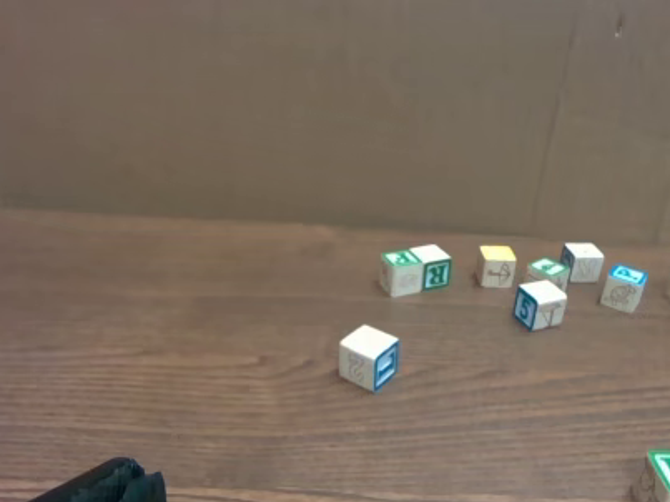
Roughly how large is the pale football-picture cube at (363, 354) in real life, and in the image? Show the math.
True span ≈ 4.5 cm
Opposite edges: (340, 343), (397, 371)
Span in the image = √((397 - 340)² + (371 - 343)²) = 64 px
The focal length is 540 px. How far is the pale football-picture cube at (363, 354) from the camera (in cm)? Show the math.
Depth = focal length × true span / span in the image = 540 × 4.5 / 64 = 38.0 cm
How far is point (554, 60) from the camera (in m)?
0.54
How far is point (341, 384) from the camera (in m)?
0.38
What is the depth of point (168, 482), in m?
0.09
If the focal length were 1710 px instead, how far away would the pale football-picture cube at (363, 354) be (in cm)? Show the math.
Depth = focal length × true span / span in the image = 1710 × 4.5 / 64 = 120.2 cm
